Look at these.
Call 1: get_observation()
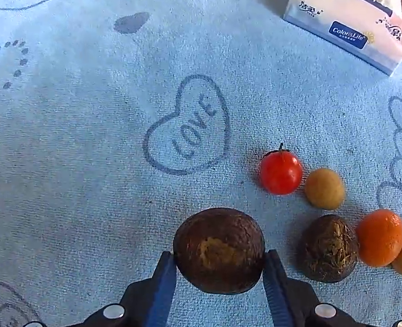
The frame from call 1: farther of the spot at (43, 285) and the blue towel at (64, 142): The blue towel at (64, 142)
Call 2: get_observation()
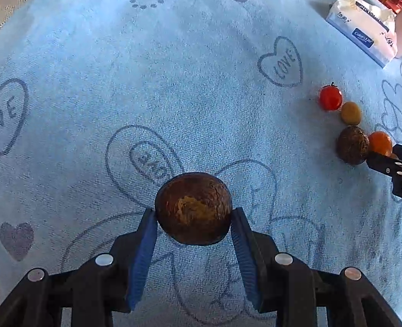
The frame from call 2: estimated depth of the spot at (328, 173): 20.9 cm
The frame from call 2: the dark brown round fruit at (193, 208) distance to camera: 11.2 cm
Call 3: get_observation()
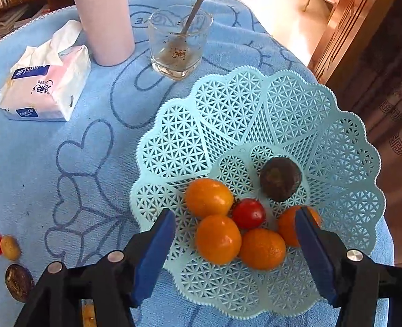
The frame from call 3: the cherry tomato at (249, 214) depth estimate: 17.8 cm
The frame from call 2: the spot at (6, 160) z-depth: 14.5 cm
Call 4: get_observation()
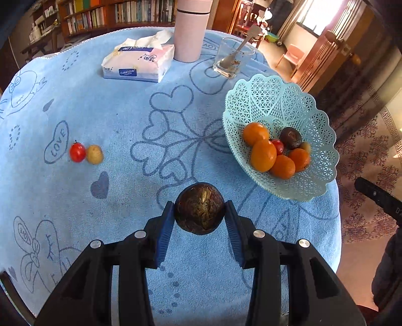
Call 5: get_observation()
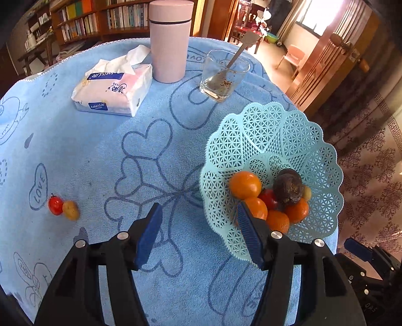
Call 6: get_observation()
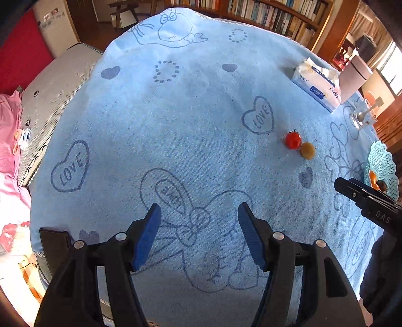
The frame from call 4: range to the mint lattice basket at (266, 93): 23.7 cm
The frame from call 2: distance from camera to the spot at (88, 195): 16.6 cm
